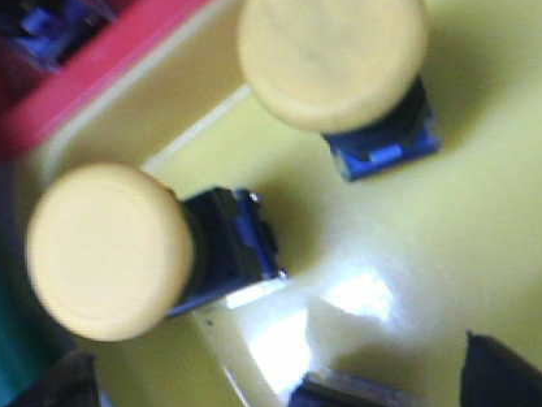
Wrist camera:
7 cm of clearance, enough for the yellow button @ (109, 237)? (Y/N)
Y
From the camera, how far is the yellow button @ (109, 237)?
Around 13.8 cm
